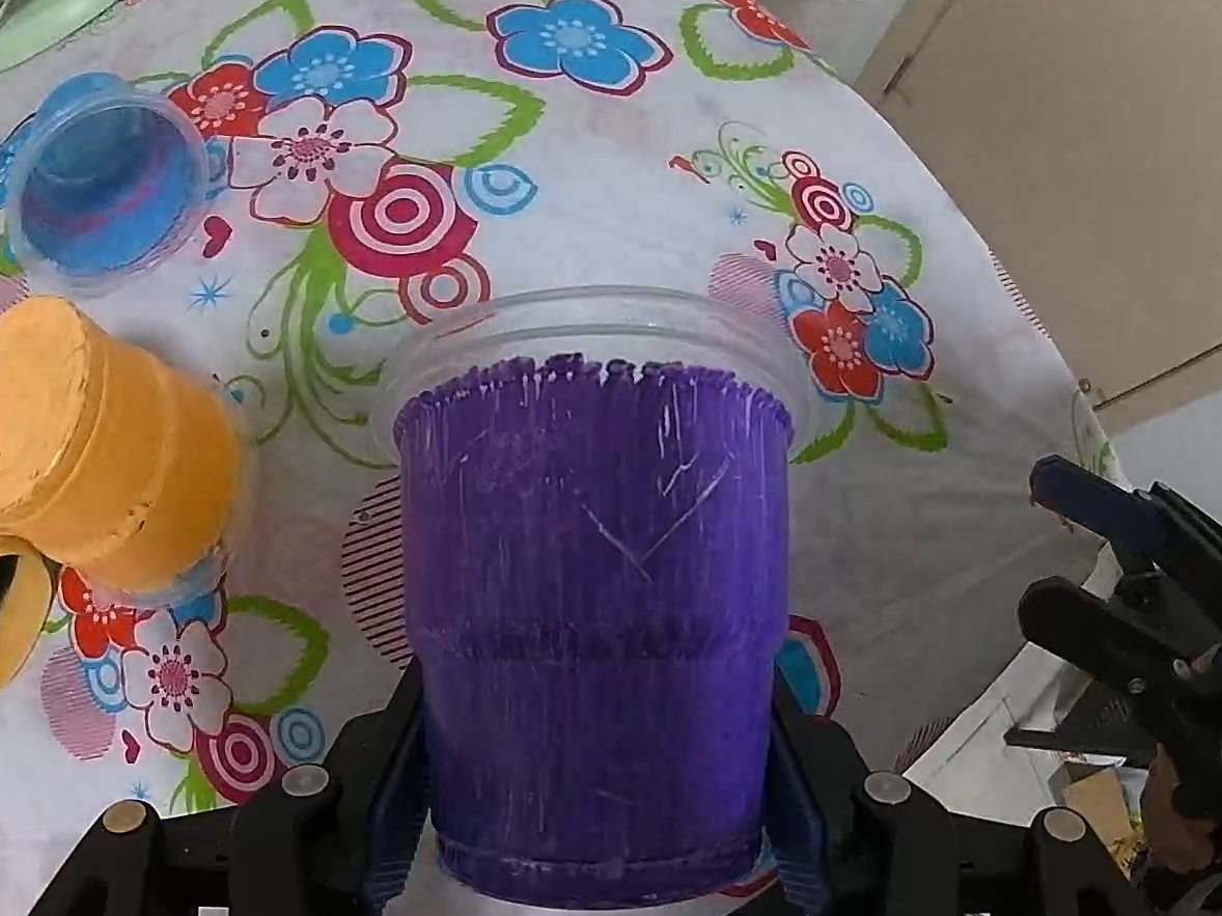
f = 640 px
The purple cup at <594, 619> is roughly 5.6 cm across.
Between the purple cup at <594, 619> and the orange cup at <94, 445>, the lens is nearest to the purple cup.
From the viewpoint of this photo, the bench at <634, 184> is 22.2 cm away.
